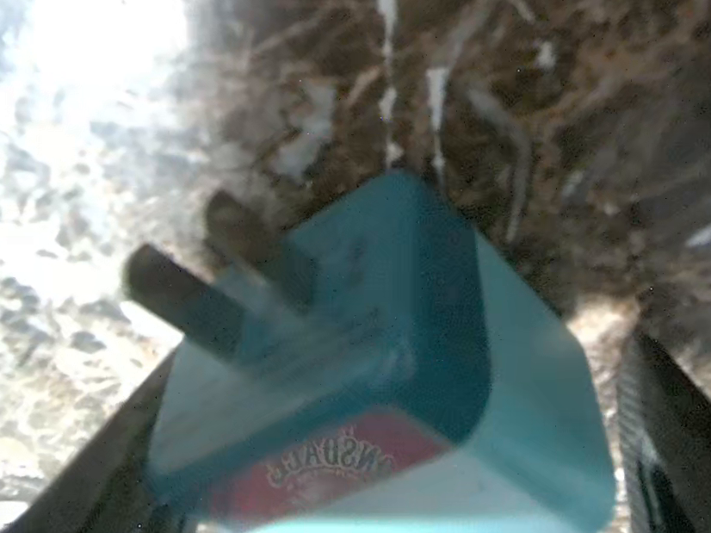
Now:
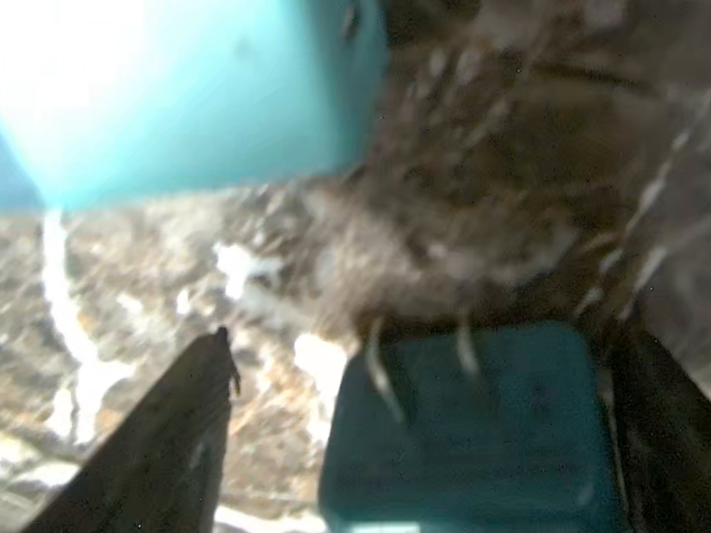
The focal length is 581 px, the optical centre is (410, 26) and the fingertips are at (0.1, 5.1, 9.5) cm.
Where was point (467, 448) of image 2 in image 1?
[279, 352]
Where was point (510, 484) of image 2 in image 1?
[315, 376]
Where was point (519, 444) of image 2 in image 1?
[329, 327]
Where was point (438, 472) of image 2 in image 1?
[250, 391]
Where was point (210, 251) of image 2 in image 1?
out of view
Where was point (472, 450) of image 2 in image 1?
[283, 353]
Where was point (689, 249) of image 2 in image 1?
[467, 57]
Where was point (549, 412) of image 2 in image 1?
[362, 278]
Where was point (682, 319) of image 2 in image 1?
[505, 147]
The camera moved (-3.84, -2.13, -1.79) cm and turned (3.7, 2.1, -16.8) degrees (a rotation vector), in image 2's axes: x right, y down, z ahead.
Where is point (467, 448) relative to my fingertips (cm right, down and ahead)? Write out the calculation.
In image 1: (279, 352)
Lens distortion: small
Without the rotation = (279, 352) rotated by (-3.7, -2.1, 16.8) degrees = (152, 349)
Shift in x = 152 - 467 = -315 px
Pixels from centre = 152 - 410 = -258 px
Depth = (focal length * move right - pixels from centre * move ahead) / shift = (581 * (-3.84) - (-258) * (-1.79)) / (-315) = (-2231.04 - 461.82) / (-315) = -2692.86 / (-315) = 8.5 cm
Right of the camera ≈ 0.8 cm
Down from the camera ≈ 5.8 cm
Offset = (right, down, depth) - fingertips = (0.8, 5.8, 8.5) - (0.1, 5.1, 9.5) = (0.7, 0.7, -1.0) cm
Would closing now pinch that exact spot? yes
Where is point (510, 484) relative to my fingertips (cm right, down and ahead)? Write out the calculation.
In image 1: (315, 376)
Lens distortion: small
Without the rotation = (315, 376) rotated by (-3.7, -2.1, 16.8) degrees = (181, 384)
Shift in x = 181 - 510 = -329 px
Pixels from centre = 181 - 410 = -229 px
Depth = (focal length * move right - pixels from centre * move ahead) / shift = (581 * (-3.84) - (-229) * (-1.79)) / (-329) = (-2231.04 - 409.91) / (-329) = -2640.95 / (-329) = 8.0 cm
Right of the camera ≈ 1.4 cm
Down from the camera ≈ 5.9 cm
Offset = (right, down, depth) - fingertips = (1.4, 5.9, 8.0) - (0.1, 5.1, 9.5) = (1.3, 0.8, -1.5) cm
Would closing now pinch that exact spot? yes
